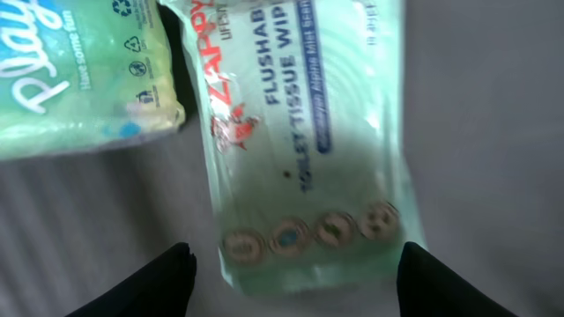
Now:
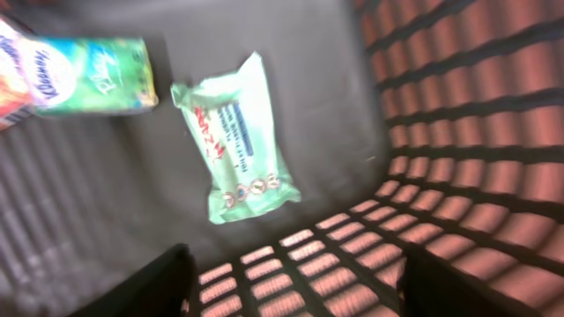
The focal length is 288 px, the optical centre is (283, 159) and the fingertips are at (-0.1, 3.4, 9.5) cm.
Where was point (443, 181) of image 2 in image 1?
out of view
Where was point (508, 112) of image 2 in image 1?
out of view
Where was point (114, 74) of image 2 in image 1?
[63, 54]
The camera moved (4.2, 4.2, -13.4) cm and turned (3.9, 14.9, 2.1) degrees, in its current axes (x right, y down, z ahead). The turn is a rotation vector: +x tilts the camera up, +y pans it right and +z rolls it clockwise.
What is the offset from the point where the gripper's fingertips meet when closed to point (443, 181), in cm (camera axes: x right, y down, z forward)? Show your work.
In image 1: out of view, so can't triangulate
Depth by eye: about 22.4 cm
Right of the camera: about 12.6 cm
Down from the camera: about 1.8 cm
Offset = (right, down, depth) - fingertips = (12.6, 1.8, 22.4) - (-0.1, 3.4, 9.5) = (12.7, -1.6, 12.9) cm
Between the fingers? no
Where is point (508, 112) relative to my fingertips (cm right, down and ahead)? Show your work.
In image 1: out of view, so can't triangulate
Depth by eye: about 17.6 cm
Right of the camera: about 14.0 cm
Down from the camera: about -2.9 cm
Offset = (right, down, depth) - fingertips = (14.0, -2.9, 17.6) - (-0.1, 3.4, 9.5) = (14.1, -6.3, 8.1) cm
Between the fingers? no
